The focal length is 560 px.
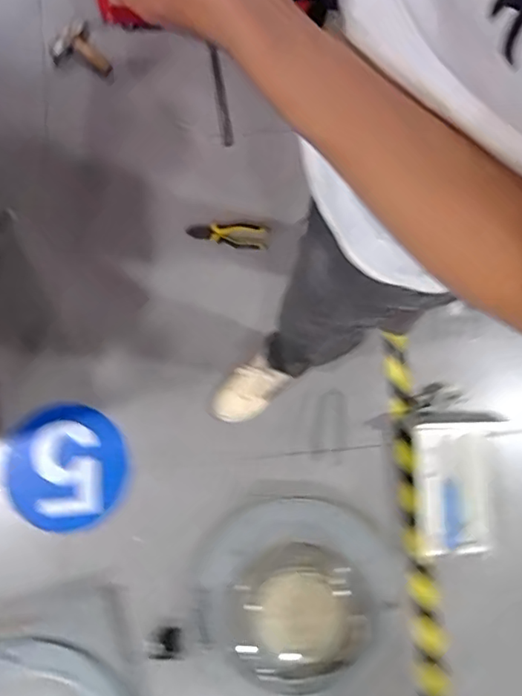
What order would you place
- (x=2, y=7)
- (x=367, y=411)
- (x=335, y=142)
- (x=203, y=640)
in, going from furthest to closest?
1. (x=2, y=7)
2. (x=367, y=411)
3. (x=203, y=640)
4. (x=335, y=142)

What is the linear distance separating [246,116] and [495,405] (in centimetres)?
89.6

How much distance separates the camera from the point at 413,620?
46.26 inches

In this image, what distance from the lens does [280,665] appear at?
1144 millimetres

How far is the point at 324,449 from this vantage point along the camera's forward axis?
1270 millimetres

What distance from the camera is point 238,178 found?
1358mm

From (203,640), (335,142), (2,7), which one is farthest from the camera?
(2,7)

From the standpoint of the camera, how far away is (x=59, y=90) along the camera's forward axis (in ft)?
4.583

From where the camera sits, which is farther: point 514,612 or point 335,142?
point 514,612

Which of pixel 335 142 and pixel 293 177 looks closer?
pixel 335 142

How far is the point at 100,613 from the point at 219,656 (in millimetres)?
260

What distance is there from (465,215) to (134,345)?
104.6 cm

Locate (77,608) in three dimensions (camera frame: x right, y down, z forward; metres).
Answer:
(-0.375, 0.533, 1.135)

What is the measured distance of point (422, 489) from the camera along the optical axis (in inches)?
48.10

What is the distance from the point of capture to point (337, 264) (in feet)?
1.835

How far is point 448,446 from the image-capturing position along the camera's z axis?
4.047ft

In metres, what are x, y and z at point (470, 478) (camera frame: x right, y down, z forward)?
(0.459, 0.286, 1.224)

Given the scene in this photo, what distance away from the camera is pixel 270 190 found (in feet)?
4.465

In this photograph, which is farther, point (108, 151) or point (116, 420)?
point (108, 151)

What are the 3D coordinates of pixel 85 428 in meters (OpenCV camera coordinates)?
(-0.391, 0.180, 1.234)

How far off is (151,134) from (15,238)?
424 mm

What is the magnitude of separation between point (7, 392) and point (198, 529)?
0.509m

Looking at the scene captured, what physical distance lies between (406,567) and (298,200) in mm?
878
